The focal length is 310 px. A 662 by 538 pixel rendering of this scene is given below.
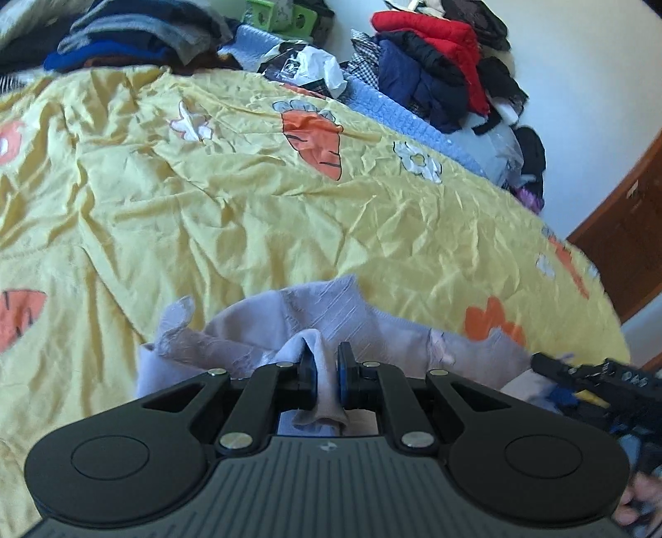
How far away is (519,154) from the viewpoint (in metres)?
1.27

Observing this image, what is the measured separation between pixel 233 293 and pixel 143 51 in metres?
0.39

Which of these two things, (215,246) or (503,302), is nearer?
(215,246)

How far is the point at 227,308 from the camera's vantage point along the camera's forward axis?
7.09 inches

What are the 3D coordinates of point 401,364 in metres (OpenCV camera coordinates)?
(0.053, 0.065, 0.215)

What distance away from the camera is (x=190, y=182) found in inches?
9.11

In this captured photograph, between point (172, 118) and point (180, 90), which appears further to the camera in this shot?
point (180, 90)

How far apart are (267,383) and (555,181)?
82.76 inches

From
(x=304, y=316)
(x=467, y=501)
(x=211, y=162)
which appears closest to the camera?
(x=467, y=501)

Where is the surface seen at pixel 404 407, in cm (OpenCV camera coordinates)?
(1.9, 3.3, 7.1)

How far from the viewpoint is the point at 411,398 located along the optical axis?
0.08 m

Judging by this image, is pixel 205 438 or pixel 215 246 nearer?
pixel 205 438

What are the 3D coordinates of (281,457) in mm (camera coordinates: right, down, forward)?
(-9, 36, 54)

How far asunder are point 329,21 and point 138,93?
2152mm

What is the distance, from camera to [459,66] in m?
1.01

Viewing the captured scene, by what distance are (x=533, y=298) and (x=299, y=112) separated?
418 millimetres

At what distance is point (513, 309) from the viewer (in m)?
0.32

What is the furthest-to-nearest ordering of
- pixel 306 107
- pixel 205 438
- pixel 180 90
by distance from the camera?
pixel 306 107, pixel 180 90, pixel 205 438

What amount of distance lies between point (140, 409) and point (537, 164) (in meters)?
1.95

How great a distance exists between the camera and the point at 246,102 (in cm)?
36.1

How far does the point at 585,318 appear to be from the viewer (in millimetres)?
420

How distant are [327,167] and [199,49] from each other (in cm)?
29.8

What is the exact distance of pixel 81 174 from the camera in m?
0.19
